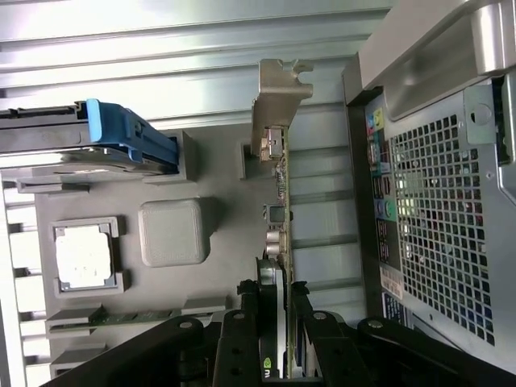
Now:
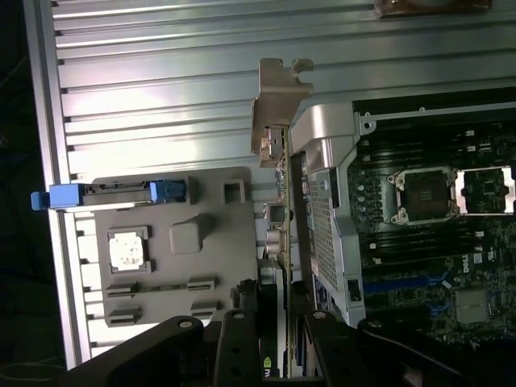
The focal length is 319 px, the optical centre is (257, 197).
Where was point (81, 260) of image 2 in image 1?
[16, 270]
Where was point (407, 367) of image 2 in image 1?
on the gripper
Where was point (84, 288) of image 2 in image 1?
[21, 314]
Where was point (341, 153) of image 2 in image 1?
out of view
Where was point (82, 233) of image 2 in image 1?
[18, 228]
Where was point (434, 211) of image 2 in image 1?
out of view
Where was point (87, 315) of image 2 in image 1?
[25, 357]
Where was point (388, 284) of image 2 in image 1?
hidden
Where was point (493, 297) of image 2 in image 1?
out of view
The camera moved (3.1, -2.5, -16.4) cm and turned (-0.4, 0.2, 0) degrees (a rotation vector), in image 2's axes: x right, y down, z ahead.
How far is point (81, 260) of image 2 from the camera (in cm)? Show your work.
In image 1: (16, 270)
Lens distortion: small
Corrected for the turn = (16, 270) rotated by (0.4, -0.2, 0) degrees = (15, 268)
Disparity in x = 15 − 81 = -66 px
Pixels from centre = 15 − 257 = -242 px
Depth = (focal length × move right − pixels from centre × move ahead) / disparity = (319 × 3.1 − (-242) × (-16.4)) / (-66) = (988.9 − 3968.8) / (-66) = -2979.9 / (-66) = 45.1 cm
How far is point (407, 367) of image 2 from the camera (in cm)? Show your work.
In image 1: it moves with the camera, so can't triangulate
Depth by eye ≈ 8.9 cm
